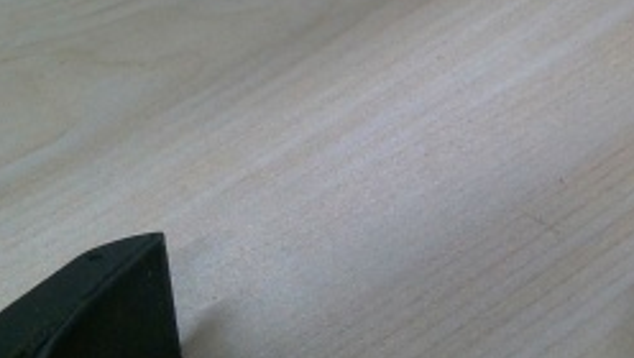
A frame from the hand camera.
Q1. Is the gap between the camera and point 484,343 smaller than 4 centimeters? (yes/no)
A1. no

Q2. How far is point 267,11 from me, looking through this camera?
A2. roughly 13.9 centimeters

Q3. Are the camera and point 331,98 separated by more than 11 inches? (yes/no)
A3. no

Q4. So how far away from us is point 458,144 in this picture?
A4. roughly 11.4 centimeters

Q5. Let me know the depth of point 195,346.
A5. roughly 10.0 centimeters

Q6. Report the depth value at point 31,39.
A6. roughly 14.3 centimeters

